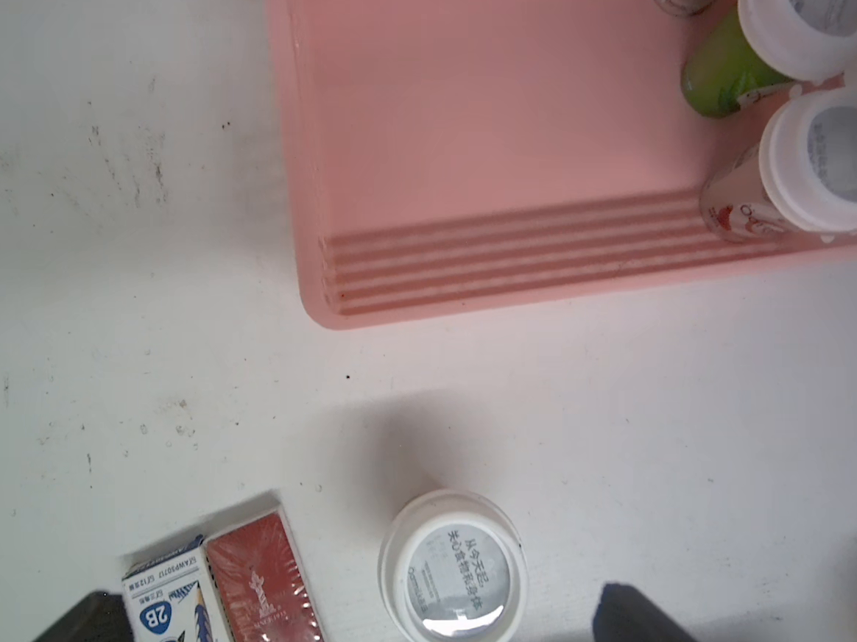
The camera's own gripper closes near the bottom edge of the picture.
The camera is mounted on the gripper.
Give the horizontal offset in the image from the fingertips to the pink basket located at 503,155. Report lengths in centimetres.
9 cm to the right to line up with the pink basket located at 503,155.
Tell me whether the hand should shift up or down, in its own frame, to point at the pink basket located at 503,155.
To aim directly at the pink basket located at 503,155, the end effector must shift, in its own frame, up.
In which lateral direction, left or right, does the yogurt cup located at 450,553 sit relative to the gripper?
From what I can see, right.
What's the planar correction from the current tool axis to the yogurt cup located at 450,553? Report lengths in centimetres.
In the gripper's frame, pointing the fingers straight at the yogurt cup located at 450,553 calls for a shift of 4 cm to the right and 10 cm down.
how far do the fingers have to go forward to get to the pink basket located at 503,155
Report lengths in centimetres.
Approximately 28 cm.
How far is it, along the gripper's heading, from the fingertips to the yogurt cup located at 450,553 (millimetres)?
101 mm in the pointing direction.
